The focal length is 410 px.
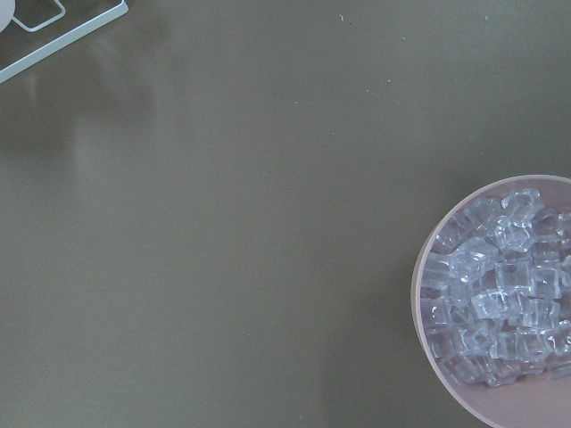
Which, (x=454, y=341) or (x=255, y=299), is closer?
(x=454, y=341)

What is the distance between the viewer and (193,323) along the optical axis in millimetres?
403

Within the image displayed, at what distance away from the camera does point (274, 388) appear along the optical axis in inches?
15.64

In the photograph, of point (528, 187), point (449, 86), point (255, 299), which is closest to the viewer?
point (528, 187)

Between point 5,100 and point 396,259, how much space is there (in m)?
0.432

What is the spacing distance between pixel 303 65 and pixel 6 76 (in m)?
0.307

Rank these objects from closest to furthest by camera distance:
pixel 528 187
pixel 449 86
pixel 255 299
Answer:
pixel 528 187
pixel 255 299
pixel 449 86

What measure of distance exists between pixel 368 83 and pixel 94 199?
0.998 feet

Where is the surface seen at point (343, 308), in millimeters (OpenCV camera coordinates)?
(57, 90, 406)

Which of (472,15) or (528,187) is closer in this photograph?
(528,187)

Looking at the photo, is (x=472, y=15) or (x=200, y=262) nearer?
(x=200, y=262)

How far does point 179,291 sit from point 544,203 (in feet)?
1.115

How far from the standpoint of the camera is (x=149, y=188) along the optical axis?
41.8 cm

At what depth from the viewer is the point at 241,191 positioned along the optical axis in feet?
1.372

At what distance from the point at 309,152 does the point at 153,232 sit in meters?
0.176

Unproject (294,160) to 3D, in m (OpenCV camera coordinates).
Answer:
(0.009, -0.057, 0.422)

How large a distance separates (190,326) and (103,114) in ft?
0.764

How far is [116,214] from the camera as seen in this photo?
1.360ft

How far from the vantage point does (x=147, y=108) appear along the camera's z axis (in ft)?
1.400

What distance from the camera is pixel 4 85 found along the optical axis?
1.405ft

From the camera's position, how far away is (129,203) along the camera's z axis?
416 mm

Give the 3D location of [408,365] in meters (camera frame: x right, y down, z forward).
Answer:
(0.118, 0.144, 0.401)

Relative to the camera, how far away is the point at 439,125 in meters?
0.428
